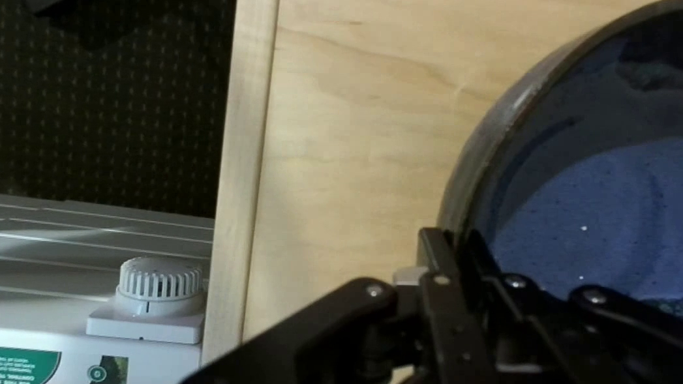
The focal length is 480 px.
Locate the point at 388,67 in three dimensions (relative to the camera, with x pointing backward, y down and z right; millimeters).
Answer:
(-234, -61, 23)

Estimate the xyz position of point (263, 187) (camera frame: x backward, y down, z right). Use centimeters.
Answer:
(-24.2, -0.2, -3.8)

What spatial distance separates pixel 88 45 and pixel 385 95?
33.78 inches

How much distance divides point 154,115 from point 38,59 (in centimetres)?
22.0

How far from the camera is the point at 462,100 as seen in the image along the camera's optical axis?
23.6cm

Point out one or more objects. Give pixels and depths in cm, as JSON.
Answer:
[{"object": "navy-blue bowl", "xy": [644, 164], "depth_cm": 19.1}]

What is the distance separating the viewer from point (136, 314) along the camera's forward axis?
363mm

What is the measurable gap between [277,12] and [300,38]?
1.6 centimetres

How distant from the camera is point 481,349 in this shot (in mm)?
90

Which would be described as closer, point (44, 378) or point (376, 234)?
point (376, 234)

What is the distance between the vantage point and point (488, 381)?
3.13 inches

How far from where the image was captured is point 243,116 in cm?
23.8

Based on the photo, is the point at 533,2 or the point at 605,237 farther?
the point at 533,2

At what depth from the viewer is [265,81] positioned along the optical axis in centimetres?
23.5

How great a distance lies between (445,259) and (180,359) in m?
0.282

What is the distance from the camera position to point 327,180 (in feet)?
0.790

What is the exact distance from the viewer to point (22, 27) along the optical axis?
903 mm

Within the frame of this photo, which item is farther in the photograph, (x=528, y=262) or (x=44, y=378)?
(x=44, y=378)
